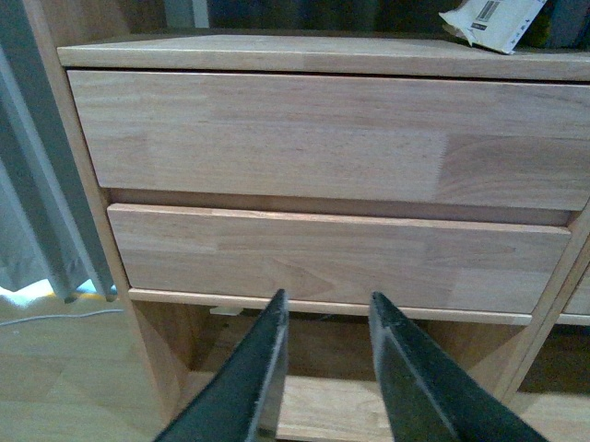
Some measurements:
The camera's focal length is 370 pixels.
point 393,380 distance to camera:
3.1 inches
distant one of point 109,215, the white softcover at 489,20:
point 109,215
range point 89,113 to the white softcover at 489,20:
16.9 inches
